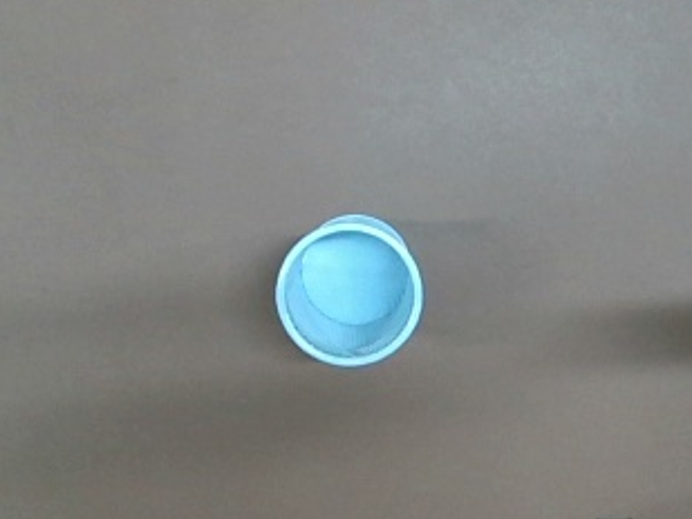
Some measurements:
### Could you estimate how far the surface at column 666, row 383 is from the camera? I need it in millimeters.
About 626 millimeters.

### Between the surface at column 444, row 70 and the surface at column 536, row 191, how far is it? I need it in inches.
About 4.3 inches.

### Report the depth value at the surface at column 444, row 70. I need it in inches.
About 24.0 inches.

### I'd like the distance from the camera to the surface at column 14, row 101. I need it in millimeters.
About 636 millimeters.

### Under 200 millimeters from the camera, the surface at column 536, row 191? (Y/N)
N.

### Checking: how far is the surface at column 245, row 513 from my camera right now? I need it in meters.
About 0.662 meters.

